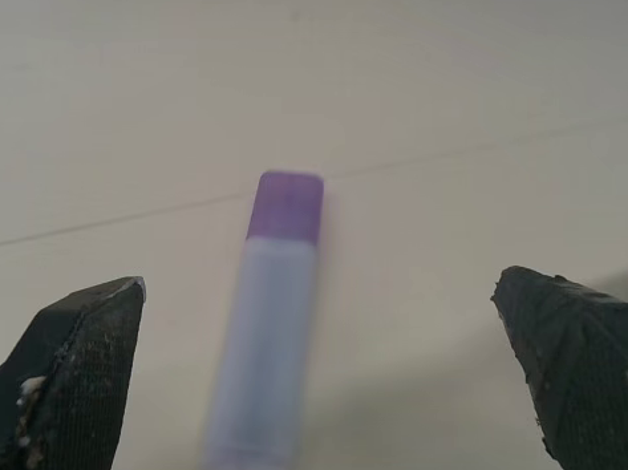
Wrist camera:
Euclidean distance the surface at (315, 324) to the surface at (329, 418): 1.4 inches
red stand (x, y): no red stand in view
marker pixel: (268, 325)
estimated 3D distance, the surface at (106, 286) to the surface at (217, 384): 3.5 inches
